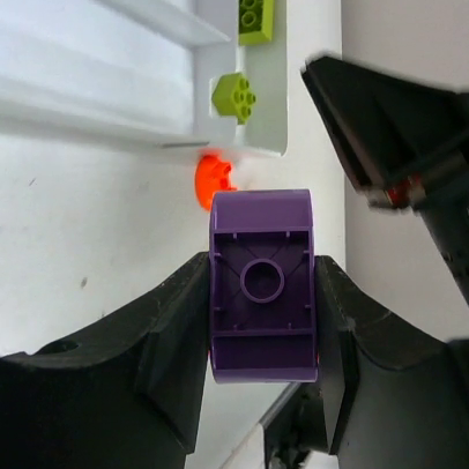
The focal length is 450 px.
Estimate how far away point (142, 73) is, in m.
0.294
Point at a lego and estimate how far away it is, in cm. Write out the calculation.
Location: (261, 254)
Edge pixels: (261, 191), (264, 380)
Size in the image = √((264 − 261)² + (380 − 191)²) = 189 px
Real size ≈ 5.9 cm
Depth = focal length × real size ÷ size in the image = 450 × 5.9 ÷ 189 = 14.0 cm
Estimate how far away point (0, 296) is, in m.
0.211
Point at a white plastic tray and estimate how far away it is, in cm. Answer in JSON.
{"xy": [103, 34], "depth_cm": 26.2}
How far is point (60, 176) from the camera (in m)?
0.241
